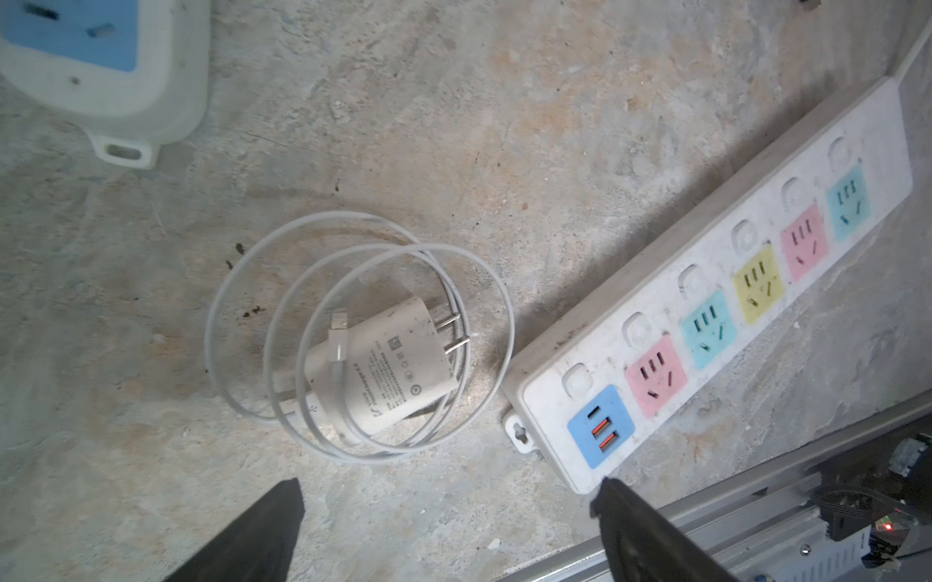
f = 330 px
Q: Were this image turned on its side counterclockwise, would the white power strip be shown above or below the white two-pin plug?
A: above
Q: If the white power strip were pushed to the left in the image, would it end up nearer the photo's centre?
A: yes
